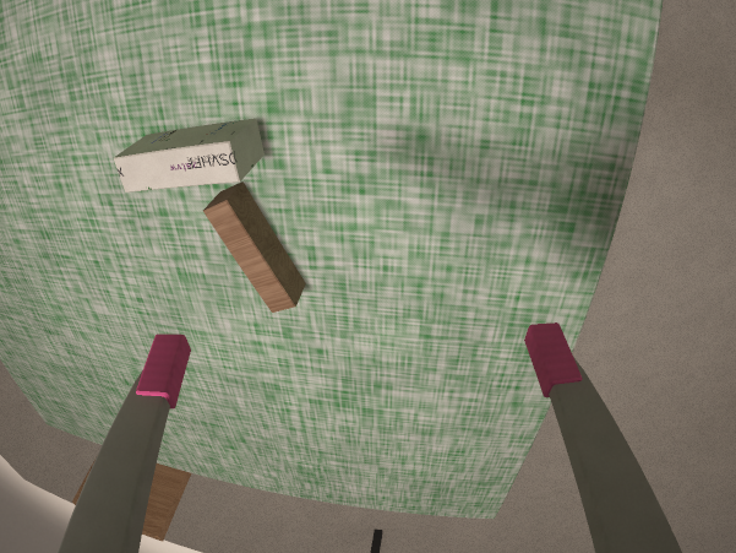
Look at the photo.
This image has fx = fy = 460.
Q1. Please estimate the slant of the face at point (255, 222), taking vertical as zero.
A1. Approx. 0°

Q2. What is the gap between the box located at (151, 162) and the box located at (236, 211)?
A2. Approx. 1.7 centimeters

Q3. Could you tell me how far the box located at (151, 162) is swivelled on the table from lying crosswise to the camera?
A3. Approx. 7°

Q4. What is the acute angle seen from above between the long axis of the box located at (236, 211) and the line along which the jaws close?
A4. Approx. 65°

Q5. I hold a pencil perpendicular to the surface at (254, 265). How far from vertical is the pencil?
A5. Approx. 0°

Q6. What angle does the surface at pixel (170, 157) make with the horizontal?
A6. Approx. 1°

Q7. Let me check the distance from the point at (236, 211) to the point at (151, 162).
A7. Approx. 6.2 centimeters

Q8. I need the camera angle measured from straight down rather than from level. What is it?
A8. Approx. 38°

